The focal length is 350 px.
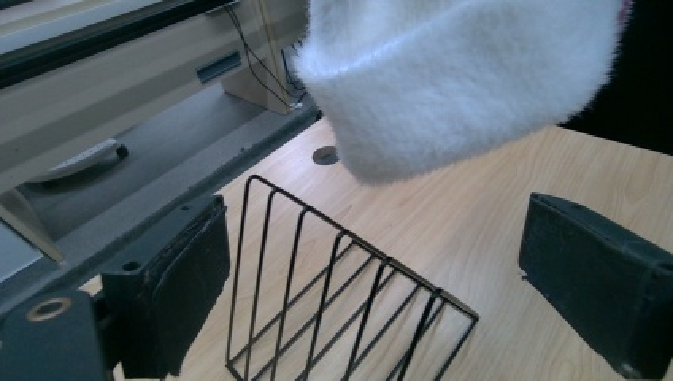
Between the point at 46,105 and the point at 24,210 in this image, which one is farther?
the point at 24,210

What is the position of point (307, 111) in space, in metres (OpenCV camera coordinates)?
(-0.157, -0.417, 1.824)

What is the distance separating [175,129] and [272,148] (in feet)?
1.932

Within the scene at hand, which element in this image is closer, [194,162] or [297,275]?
[297,275]

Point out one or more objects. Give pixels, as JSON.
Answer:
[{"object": "rack", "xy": [334, 294]}, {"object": "beanie", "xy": [461, 72]}]

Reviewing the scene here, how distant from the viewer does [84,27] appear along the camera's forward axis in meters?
1.008

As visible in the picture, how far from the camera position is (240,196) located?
0.507 m

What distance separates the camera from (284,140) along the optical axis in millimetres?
1715

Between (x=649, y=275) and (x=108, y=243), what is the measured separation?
1540 mm

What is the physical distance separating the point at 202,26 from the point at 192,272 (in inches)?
58.73

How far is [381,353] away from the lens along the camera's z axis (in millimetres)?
323

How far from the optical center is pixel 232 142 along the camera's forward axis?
1.678m

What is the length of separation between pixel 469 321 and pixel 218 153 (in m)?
1.496

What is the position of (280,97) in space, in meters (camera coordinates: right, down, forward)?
(-0.290, -0.476, 1.760)

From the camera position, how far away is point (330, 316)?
1.163 feet

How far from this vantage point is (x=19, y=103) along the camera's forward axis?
1007mm

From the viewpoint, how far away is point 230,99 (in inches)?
79.01

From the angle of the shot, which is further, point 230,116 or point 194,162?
point 230,116
